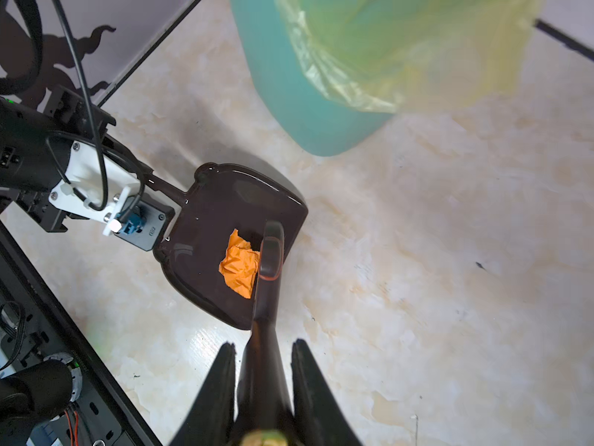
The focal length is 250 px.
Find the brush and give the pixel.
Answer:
[267, 305]

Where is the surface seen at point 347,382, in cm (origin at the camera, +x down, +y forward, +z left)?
(17.4, 31.2, -5.6)

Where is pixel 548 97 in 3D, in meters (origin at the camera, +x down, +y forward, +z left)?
(-0.152, 0.365, -0.319)

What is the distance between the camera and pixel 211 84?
35.7 centimetres

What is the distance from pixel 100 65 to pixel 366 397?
1.982ft

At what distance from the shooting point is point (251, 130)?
349 millimetres

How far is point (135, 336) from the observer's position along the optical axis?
30.9cm

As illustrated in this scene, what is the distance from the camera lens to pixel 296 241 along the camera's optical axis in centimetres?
33.1

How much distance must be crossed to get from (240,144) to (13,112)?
23.6 cm

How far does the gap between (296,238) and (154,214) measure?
185 mm

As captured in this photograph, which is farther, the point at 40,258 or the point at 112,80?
the point at 112,80

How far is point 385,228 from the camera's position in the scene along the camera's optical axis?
1.104 ft

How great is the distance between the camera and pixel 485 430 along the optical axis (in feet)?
1.023

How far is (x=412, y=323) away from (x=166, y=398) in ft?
1.026

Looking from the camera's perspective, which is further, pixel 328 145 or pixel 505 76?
pixel 328 145

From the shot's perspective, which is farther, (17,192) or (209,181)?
(209,181)

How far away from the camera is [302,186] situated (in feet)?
1.117

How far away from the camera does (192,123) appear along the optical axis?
349mm
